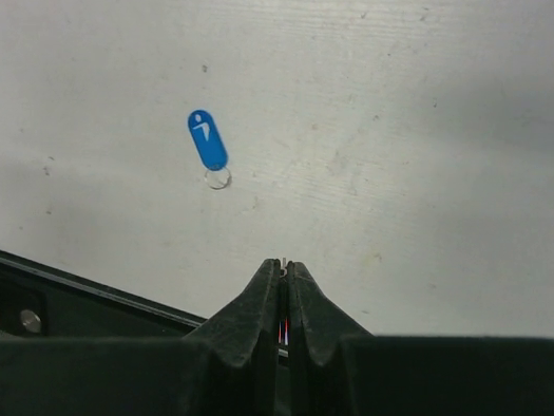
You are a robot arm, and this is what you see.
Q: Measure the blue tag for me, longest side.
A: 4.8 cm.
